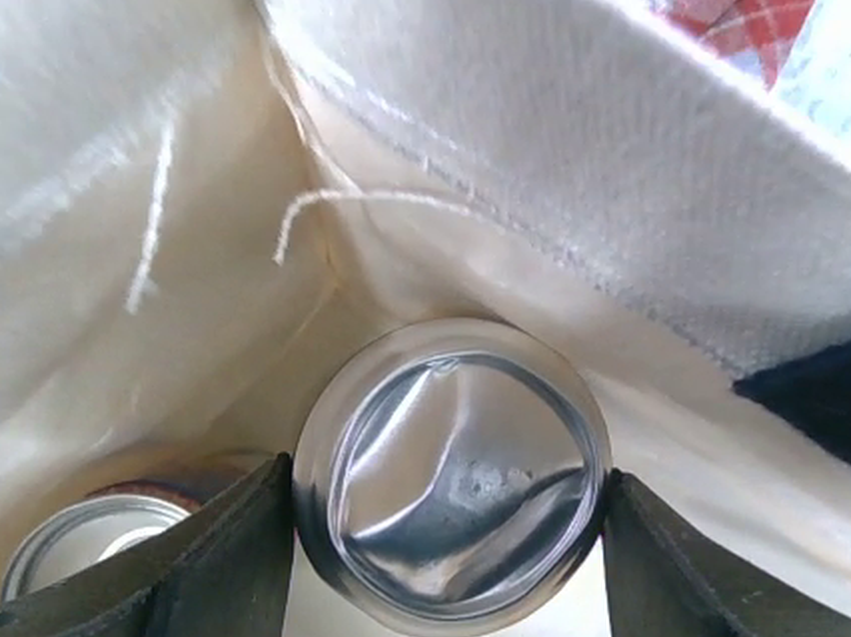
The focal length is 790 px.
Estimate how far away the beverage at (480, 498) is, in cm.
13.4
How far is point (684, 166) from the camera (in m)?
0.055
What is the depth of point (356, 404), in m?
0.131
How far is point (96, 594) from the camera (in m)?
0.085
